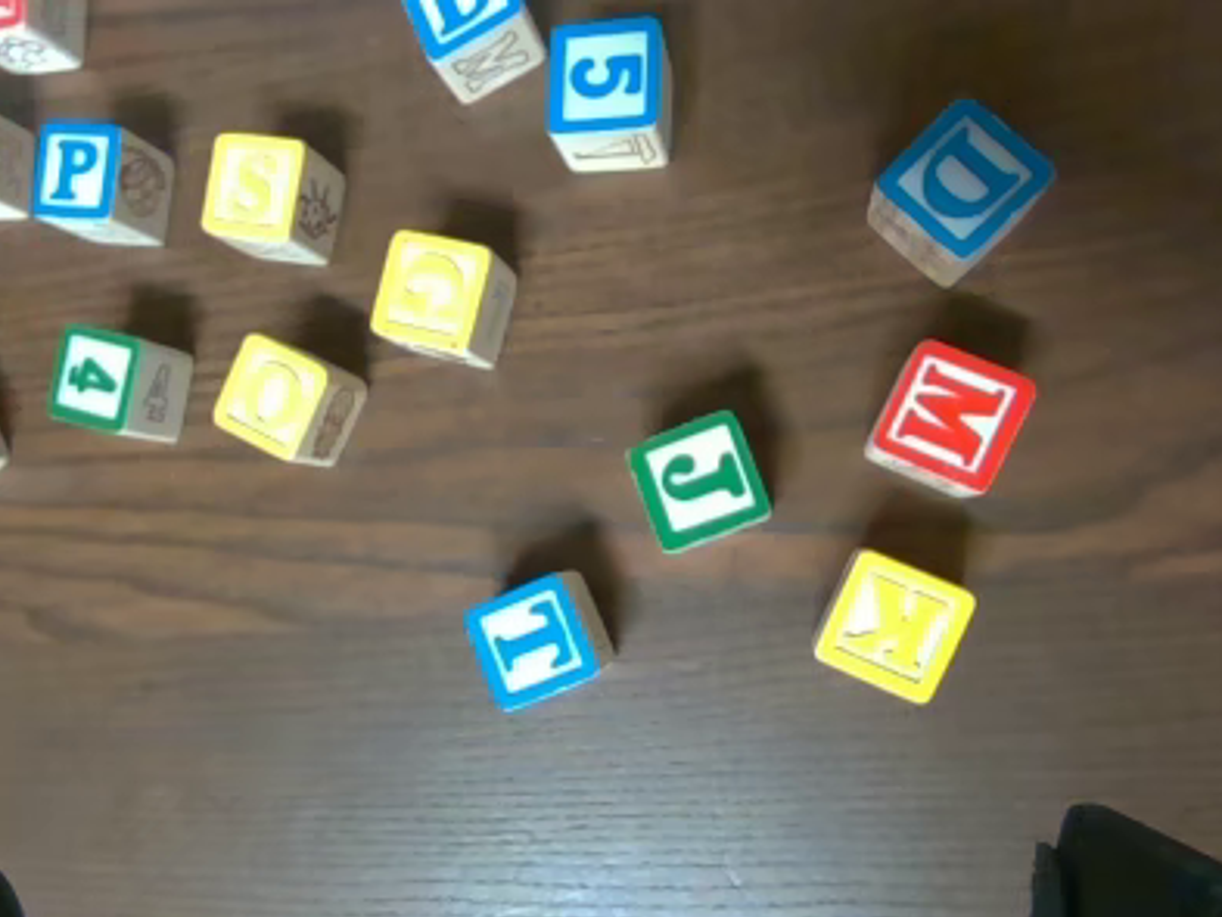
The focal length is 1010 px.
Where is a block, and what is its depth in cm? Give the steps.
Location: (965, 181)
Endpoints: (914, 147), (1004, 237)
Size in pixels = √((1004 - 914)² + (237 - 147)²) = 127 px
True size ≈ 3.1 cm
Depth = focal length · true size / size in pixels = 1010 · 3.1 / 127 = 24.7 cm
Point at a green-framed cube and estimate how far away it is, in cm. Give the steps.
Location: (694, 470)
Endpoints: (678, 426), (721, 536)
Size in pixels = √((721 - 678)² + (536 - 426)²) = 118 px
True size ≈ 3.1 cm
Depth = focal length · true size / size in pixels = 1010 · 3.1 / 118 = 26.5 cm
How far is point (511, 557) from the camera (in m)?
0.31
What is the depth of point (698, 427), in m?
0.26
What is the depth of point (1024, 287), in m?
0.27
